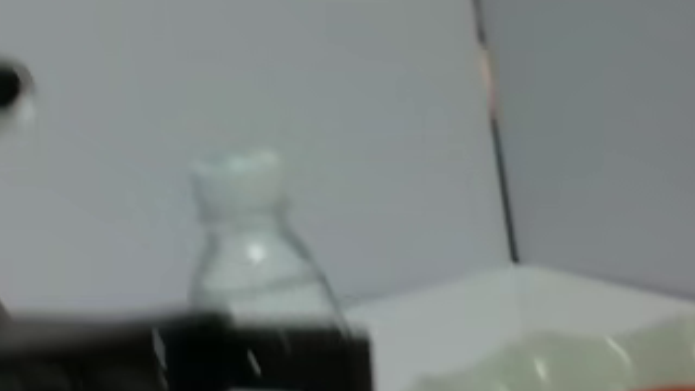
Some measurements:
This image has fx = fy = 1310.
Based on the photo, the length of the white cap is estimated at 2.9 cm.
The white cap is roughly 2.0 cm across.
